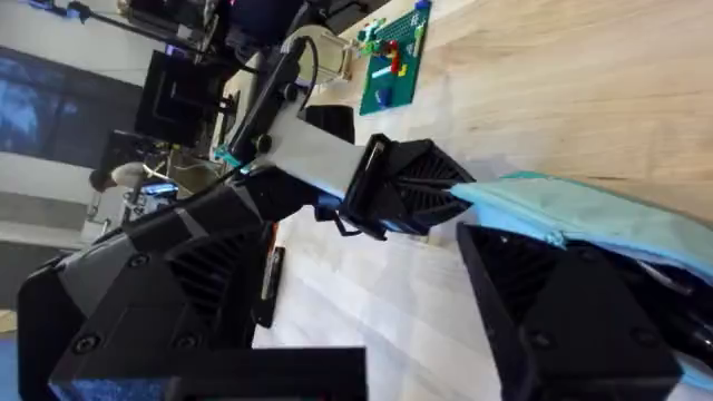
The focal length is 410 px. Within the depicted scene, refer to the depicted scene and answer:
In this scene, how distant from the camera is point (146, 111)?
2.482 meters

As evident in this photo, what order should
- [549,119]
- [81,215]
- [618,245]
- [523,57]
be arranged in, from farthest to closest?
[81,215] → [523,57] → [549,119] → [618,245]

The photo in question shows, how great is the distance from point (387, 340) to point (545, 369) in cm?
46.3

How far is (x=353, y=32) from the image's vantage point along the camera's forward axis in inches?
34.09

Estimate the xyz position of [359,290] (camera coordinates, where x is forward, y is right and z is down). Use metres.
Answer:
(0.625, -0.003, 0.147)

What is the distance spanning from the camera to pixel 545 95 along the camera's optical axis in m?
0.404

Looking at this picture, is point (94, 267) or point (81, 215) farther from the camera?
point (81, 215)

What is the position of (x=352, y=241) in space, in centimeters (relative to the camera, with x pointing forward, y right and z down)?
(67.6, -1.4, 7.7)

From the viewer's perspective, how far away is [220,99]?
9.174 ft

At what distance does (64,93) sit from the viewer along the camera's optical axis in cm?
474.7

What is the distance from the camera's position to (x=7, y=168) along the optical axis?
4698 mm

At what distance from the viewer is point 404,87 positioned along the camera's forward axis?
632mm

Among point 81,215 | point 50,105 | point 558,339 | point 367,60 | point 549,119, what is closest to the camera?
point 558,339

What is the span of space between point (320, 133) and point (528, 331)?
0.347m

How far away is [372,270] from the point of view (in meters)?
0.606

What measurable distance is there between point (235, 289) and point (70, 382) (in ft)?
0.173

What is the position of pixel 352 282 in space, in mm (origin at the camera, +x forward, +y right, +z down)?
(647, -14, 140)

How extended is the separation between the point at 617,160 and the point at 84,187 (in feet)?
19.754

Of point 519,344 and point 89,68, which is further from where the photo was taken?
point 89,68

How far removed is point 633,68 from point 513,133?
121 mm

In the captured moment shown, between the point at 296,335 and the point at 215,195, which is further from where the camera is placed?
the point at 296,335

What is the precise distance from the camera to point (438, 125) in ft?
1.779

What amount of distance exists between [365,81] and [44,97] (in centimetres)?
541.9
